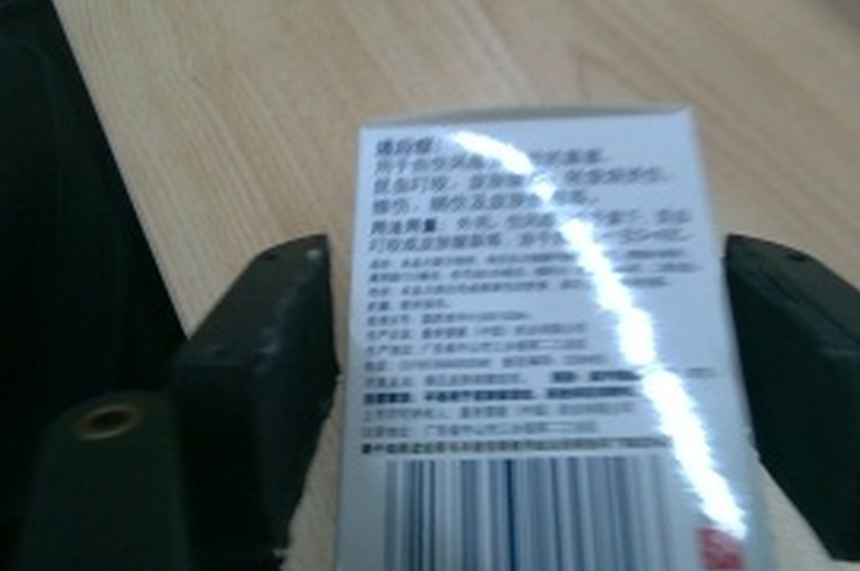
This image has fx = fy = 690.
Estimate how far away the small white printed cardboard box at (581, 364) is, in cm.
7.7
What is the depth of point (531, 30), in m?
0.158
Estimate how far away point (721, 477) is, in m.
0.074
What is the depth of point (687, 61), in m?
0.151
